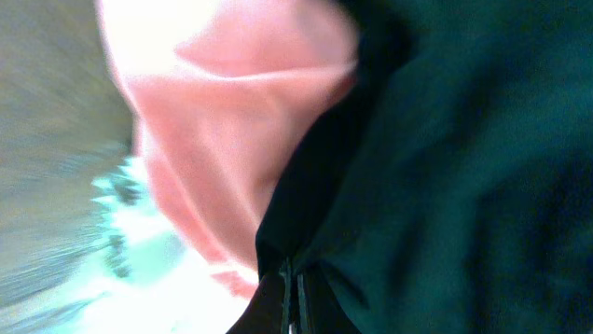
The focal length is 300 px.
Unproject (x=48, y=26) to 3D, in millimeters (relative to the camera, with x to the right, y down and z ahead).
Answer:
(-89, -51, 107)

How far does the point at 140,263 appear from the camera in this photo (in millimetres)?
122

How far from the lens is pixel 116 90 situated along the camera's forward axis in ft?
0.375

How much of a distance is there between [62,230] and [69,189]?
0.053ft

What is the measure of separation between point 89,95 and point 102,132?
0.014 m

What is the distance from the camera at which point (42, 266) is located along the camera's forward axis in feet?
0.377

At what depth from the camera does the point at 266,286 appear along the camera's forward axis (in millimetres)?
72

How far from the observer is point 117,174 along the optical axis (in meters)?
0.117

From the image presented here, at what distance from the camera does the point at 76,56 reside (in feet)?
0.361

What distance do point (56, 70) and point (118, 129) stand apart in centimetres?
2.9

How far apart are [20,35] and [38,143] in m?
0.038

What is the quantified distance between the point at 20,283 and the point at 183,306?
0.199 feet

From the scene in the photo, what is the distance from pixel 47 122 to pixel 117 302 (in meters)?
0.075

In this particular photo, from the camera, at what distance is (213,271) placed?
122 millimetres

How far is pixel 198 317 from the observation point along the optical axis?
12.6 centimetres

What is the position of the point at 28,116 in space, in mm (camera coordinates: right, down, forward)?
(-98, -19, 109)

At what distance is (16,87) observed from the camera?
107 mm

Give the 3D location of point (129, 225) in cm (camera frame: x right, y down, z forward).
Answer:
(-6.7, 2.3, 11.9)
